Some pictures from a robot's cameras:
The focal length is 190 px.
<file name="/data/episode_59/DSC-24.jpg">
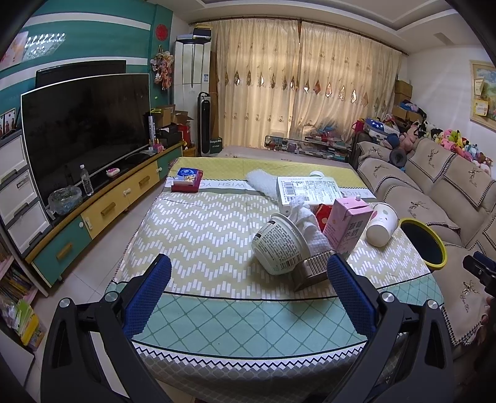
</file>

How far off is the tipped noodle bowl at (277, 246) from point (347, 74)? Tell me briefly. I'd say 308.6 centimetres.
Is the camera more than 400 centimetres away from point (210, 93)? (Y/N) N
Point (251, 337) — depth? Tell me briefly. 19.4 centimetres from the camera.
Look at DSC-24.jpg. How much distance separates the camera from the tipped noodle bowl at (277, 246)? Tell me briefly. Depth: 24.4 centimetres.
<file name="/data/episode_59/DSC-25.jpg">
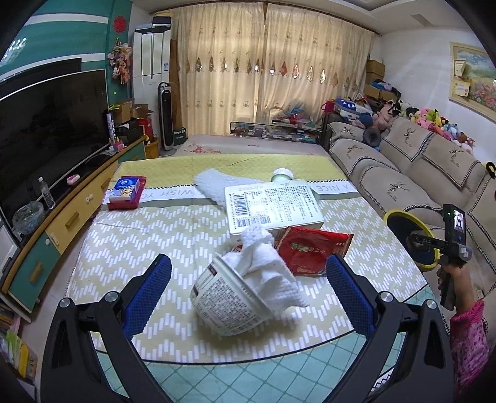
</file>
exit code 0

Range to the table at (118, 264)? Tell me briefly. Roughly 23.4 centimetres.
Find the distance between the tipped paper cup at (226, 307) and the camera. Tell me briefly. The camera is 14.8 centimetres from the tipped paper cup at (226, 307).
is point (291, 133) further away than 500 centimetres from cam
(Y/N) N
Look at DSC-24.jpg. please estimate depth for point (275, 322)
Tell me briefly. About 21.2 centimetres from the camera.
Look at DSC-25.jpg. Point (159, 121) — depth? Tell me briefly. Roughly 210.7 centimetres.
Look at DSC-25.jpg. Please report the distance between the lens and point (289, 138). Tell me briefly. Its depth is about 243.6 centimetres.
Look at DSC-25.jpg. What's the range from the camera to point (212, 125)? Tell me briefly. Depth: 269.5 centimetres.
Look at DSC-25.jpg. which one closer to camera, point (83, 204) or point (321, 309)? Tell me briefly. Going with point (321, 309).
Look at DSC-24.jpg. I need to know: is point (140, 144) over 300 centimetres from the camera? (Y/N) N
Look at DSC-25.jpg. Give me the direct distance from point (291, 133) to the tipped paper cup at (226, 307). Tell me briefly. 258.8 centimetres
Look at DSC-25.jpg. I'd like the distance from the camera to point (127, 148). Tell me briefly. Roughly 157.7 centimetres.
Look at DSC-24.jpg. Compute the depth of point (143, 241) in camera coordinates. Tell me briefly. 31.3 centimetres, roughly.
